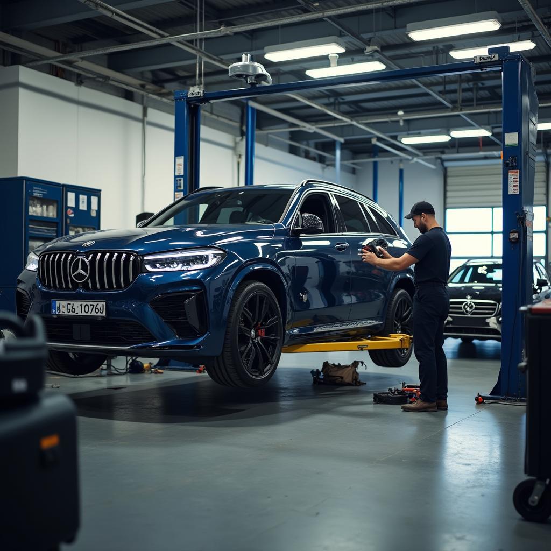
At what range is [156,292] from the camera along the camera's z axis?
5059mm

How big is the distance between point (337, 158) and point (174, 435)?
17564mm

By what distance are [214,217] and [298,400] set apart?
6.04 feet

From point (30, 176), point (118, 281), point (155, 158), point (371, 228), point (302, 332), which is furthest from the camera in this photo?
point (155, 158)

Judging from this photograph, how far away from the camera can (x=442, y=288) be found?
5.92 metres

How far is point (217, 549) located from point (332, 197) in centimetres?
473

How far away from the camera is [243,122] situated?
20406mm

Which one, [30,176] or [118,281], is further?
[30,176]

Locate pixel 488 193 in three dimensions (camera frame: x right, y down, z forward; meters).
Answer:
(7.78, -2.98, 26.28)

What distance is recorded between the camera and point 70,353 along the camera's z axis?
621 centimetres

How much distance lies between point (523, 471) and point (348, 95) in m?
16.9

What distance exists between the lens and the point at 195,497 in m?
3.41

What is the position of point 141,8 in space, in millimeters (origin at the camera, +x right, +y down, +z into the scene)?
(-2492, -4959, 13336)

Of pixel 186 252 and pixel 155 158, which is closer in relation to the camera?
pixel 186 252

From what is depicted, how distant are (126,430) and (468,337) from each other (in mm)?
6801

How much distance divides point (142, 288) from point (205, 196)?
7.10 feet

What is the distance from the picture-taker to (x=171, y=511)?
125 inches

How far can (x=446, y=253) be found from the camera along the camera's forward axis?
5.93m

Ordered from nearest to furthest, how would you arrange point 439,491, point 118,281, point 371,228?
point 439,491, point 118,281, point 371,228

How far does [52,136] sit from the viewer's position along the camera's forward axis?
13875 mm

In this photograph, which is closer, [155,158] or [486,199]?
[155,158]

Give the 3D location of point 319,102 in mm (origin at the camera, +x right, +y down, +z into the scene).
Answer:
(1269, -4947, 20547)

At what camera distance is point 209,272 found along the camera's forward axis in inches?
202
